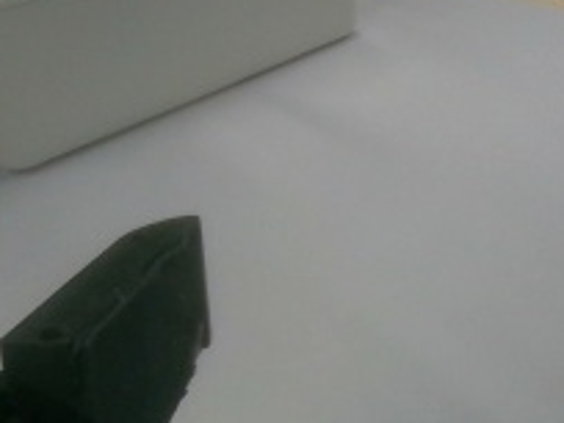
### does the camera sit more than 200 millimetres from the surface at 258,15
yep

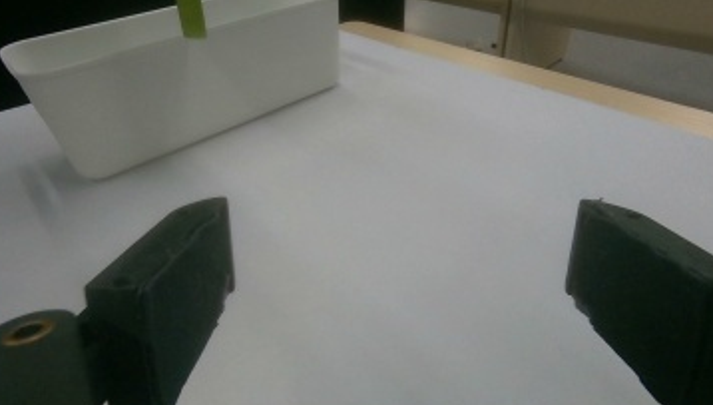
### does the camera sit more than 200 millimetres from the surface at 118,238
yep

